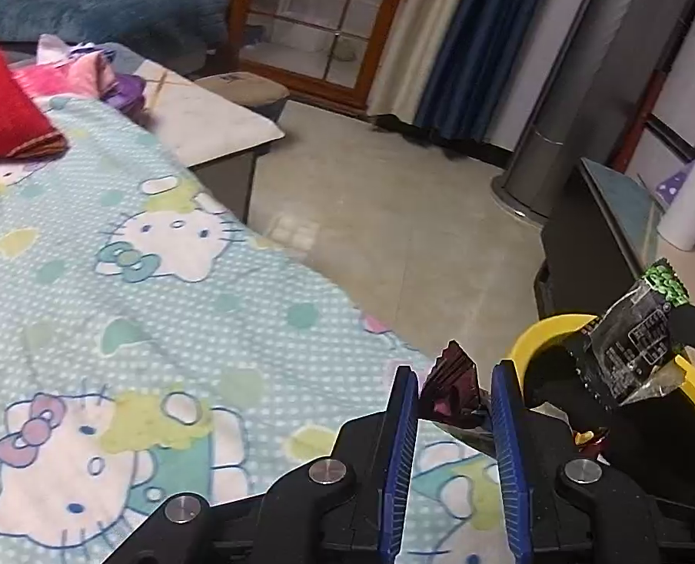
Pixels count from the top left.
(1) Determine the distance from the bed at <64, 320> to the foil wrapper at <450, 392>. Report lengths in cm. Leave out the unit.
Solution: 21.9
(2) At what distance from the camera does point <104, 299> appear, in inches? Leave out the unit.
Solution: 9.9
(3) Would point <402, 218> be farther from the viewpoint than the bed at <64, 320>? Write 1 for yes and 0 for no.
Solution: 1
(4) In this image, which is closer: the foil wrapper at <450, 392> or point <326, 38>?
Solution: foil wrapper at <450, 392>
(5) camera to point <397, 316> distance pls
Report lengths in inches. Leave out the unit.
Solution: 46.2
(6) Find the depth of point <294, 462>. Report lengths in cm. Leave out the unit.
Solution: 20.4
